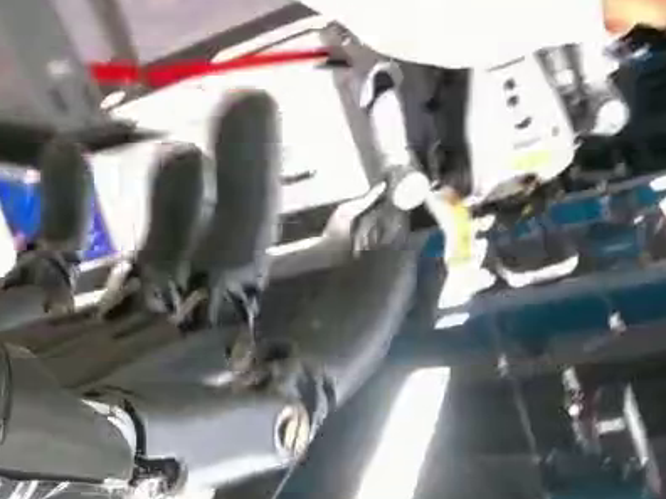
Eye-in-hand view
Question: Distance of the surface at (562, 493) from the lens?
Answer: about 2.10 meters

Question: How far would I have to move to get from the surface at (15, 84) to the surface at (520, 183) in a straight line?
Answer: about 1.28 meters

Question: How far does the surface at (520, 183) lie from the point of view of this shot?
Answer: about 1.95 meters

